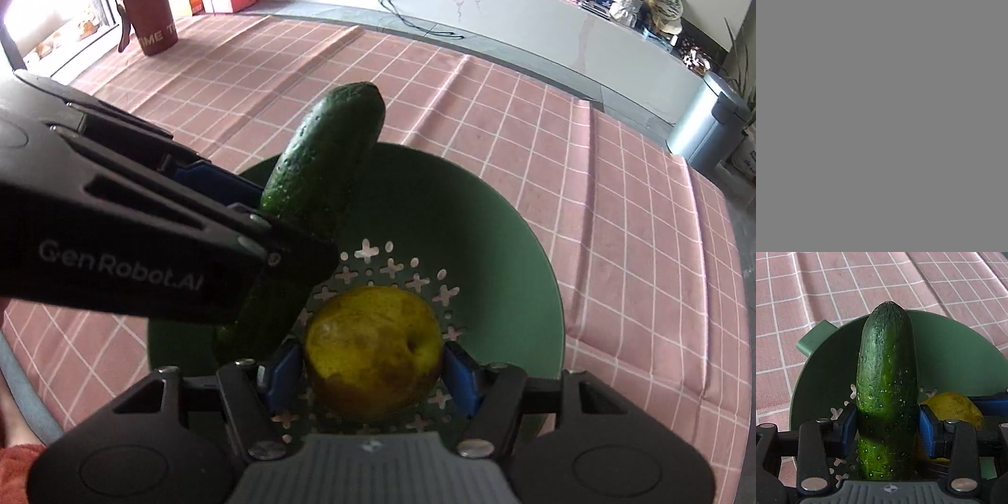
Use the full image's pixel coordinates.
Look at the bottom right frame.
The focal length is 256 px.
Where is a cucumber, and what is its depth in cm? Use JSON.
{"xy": [887, 367], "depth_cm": 12.8}
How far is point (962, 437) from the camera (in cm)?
8.9
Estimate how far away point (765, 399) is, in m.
0.223
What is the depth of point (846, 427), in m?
0.114
